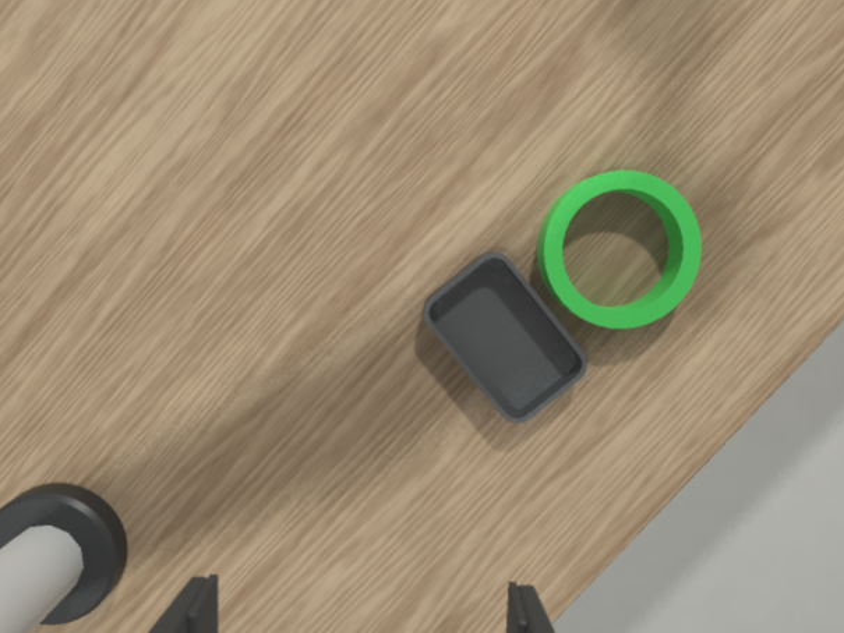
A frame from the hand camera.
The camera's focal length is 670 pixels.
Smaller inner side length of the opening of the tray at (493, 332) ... 5.9 cm
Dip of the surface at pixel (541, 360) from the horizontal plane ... 0 deg
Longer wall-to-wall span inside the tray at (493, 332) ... 9.4 cm
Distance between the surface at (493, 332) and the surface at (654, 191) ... 13.4 cm
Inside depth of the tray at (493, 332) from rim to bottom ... 1.7 cm
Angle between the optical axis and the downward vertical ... 7 deg
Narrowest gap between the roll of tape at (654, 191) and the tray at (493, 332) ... 0.9 cm
